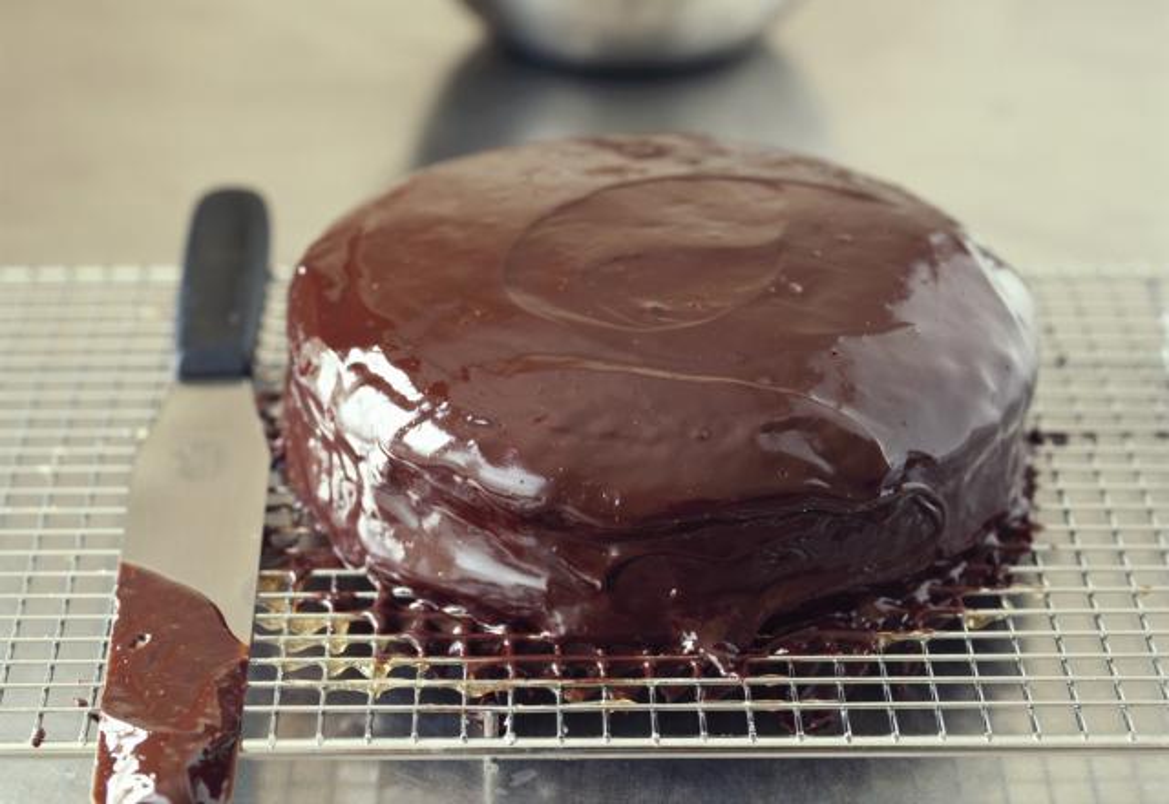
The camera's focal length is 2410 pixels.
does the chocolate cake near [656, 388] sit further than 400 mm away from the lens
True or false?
true

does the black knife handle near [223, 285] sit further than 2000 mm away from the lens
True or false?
false

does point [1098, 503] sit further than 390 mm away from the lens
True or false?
true

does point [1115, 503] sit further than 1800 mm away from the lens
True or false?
false

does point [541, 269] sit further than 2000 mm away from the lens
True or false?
false

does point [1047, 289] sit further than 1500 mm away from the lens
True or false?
false

